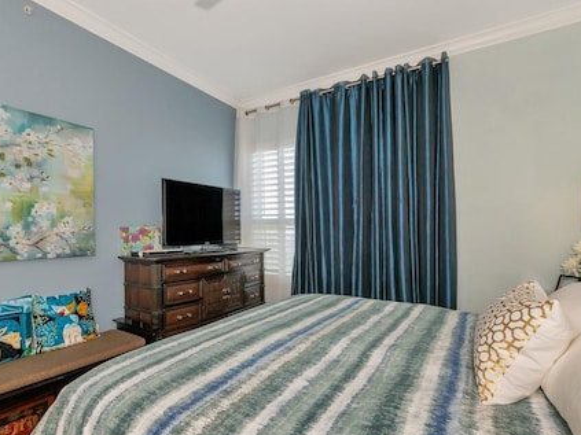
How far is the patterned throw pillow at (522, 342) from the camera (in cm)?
95.4
